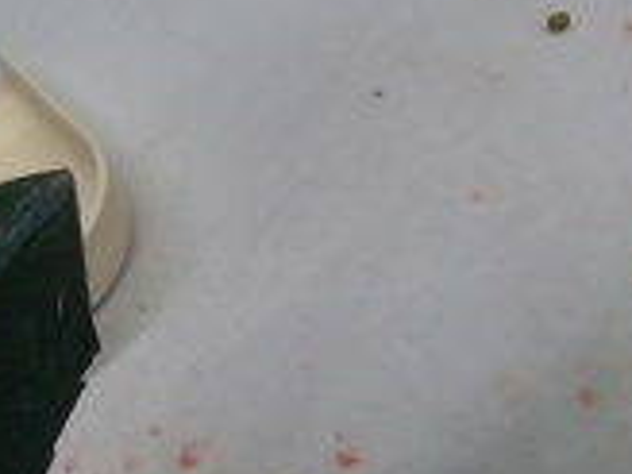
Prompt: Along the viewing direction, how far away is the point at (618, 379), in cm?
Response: 15.0 centimetres

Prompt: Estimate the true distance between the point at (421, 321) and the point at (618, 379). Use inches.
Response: 1.6 inches

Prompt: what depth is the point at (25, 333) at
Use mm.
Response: 89 millimetres

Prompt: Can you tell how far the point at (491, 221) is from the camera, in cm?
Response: 17.9 centimetres

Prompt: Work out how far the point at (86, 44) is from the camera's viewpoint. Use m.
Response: 0.262 metres

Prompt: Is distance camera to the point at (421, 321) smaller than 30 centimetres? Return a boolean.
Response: true

